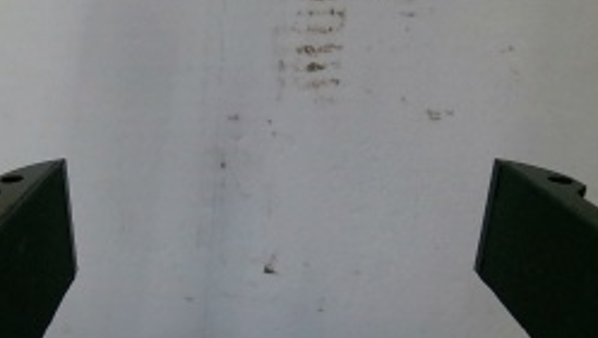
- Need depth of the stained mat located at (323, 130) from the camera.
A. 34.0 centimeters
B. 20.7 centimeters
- A.
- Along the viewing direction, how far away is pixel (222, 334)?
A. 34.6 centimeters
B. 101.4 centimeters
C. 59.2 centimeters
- A.
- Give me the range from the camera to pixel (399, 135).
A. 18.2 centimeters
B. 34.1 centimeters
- B.
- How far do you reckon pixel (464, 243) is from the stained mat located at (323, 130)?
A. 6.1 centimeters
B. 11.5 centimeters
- B.
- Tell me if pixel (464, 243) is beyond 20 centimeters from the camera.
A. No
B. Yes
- B.
